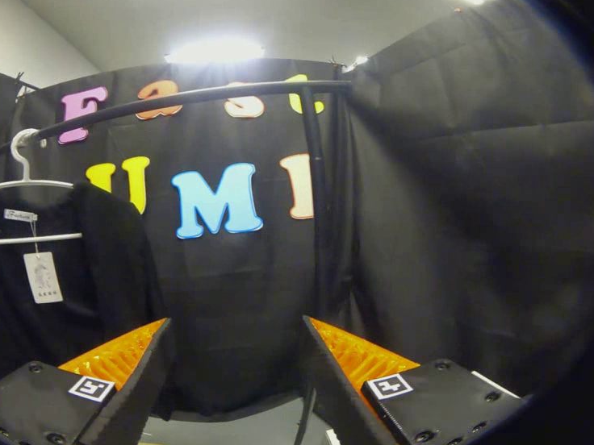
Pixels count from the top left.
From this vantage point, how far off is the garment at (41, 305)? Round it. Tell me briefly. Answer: About 25cm from the camera.
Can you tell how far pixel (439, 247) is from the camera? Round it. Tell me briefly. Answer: Maybe 85cm.
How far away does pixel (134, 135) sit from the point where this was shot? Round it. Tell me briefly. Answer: 98cm, roughly.
